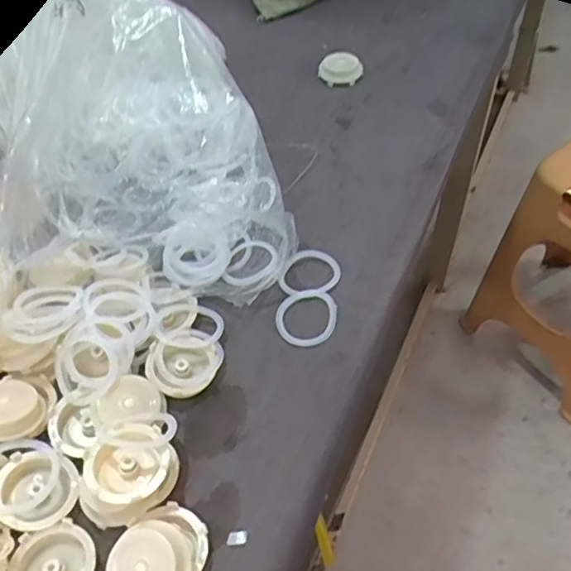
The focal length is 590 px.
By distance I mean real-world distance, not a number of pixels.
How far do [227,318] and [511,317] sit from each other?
0.966 m

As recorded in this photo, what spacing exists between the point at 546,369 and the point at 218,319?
41.94 inches

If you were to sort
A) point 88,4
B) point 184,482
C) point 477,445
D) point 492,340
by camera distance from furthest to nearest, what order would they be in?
point 492,340 > point 477,445 > point 88,4 > point 184,482

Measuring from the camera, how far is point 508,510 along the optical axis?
3.699 feet

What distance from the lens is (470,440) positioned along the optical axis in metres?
1.215

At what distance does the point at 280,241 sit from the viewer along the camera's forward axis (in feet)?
1.870

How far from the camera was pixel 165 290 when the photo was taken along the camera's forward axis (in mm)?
554

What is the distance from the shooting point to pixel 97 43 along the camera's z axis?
664 millimetres

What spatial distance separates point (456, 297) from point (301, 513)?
116.2cm

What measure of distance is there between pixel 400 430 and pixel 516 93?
5.452ft

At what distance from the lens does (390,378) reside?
129.4 cm

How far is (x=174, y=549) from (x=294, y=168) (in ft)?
1.385

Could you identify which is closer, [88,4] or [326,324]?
[326,324]

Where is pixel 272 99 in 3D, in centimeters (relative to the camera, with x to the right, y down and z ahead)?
(-1.8, -25.4, 81.2)

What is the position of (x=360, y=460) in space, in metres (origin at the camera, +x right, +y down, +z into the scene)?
(0.148, 0.347, 1.177)

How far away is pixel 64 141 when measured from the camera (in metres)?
0.654

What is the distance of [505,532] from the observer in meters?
1.103

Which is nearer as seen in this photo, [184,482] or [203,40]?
[184,482]

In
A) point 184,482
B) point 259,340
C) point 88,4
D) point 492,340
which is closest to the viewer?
point 184,482

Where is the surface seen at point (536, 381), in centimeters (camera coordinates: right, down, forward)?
(56.6, 21.7, 133.9)

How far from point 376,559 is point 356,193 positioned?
2.404 feet

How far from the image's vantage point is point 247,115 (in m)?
0.657

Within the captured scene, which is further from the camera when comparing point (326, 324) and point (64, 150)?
point (64, 150)
